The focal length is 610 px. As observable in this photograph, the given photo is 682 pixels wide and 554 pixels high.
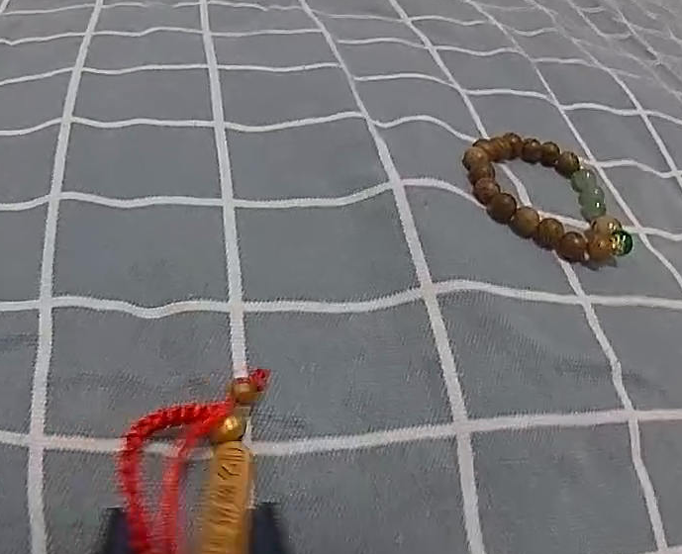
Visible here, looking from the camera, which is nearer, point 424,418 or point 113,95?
point 424,418

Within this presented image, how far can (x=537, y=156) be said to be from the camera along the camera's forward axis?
210mm

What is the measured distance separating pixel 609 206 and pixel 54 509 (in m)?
0.201

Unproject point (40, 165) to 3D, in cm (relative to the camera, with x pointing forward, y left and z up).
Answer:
(16.8, 8.9, 3.7)

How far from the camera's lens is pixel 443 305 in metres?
0.155

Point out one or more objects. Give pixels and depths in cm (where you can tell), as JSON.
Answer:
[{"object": "grey checked bedspread", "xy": [96, 182], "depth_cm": 16.6}, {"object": "long gold bead", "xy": [227, 518], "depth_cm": 11.1}, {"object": "red cord bracelet", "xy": [165, 518]}]

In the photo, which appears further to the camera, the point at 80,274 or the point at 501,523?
the point at 80,274

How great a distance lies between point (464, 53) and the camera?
10.39 inches

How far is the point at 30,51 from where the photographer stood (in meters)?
0.214

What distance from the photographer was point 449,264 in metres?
0.163

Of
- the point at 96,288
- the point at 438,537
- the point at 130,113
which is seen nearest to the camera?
the point at 438,537

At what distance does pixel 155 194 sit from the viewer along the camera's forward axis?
6.58 inches

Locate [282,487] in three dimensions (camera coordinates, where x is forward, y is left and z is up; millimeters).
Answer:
(121, 11, -43)

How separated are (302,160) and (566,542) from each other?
0.129 m

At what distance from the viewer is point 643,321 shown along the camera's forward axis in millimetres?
168

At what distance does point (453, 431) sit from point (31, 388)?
96mm

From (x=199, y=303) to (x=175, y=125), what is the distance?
73 millimetres

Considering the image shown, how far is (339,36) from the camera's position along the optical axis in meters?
0.253
